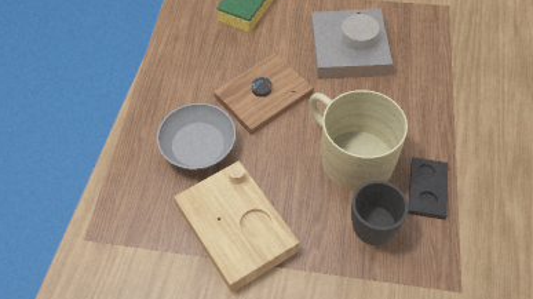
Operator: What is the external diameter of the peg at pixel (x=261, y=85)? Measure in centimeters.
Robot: Around 2.8 centimeters
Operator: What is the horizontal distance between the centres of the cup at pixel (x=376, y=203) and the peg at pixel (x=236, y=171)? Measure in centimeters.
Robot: Around 17.0 centimeters
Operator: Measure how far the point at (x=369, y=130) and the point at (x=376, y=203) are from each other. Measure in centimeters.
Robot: Around 10.7 centimeters
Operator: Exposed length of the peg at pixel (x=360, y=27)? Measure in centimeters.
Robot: Around 2.1 centimeters
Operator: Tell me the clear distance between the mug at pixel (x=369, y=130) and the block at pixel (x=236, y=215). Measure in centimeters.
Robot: Around 8.6 centimeters
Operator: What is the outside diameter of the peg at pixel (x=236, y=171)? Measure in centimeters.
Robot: Around 1.9 centimeters
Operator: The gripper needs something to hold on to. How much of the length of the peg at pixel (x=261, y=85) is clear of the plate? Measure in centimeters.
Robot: Around 0.9 centimeters
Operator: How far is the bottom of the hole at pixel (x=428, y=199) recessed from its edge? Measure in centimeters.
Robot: Around 0.6 centimeters
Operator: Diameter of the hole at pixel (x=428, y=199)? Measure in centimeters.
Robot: Around 2.2 centimeters
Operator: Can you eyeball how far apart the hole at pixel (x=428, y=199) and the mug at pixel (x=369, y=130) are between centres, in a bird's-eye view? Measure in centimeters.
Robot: Around 9.8 centimeters
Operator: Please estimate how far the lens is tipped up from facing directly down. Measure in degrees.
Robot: Around 33 deg
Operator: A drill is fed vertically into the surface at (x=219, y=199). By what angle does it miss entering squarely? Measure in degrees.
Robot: Around 0 deg
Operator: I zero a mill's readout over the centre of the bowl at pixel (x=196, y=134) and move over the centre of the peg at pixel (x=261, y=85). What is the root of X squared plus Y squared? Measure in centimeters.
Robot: Around 11.8 centimeters
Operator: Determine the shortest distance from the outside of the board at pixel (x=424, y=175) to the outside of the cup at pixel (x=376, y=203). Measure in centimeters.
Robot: Around 1.6 centimeters
